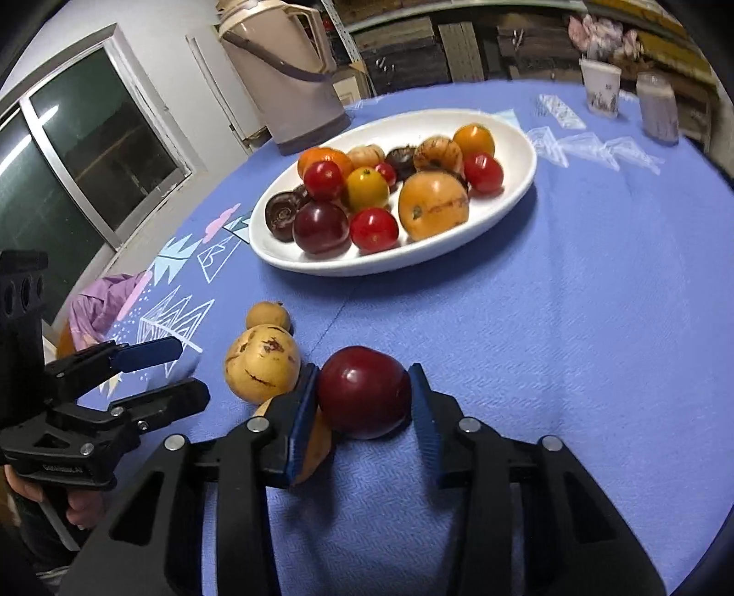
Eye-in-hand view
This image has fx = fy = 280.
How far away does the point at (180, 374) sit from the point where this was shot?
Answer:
19.6 cm
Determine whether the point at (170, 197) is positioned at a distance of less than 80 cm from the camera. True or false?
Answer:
false
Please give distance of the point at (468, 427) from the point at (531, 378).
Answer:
5.7 cm
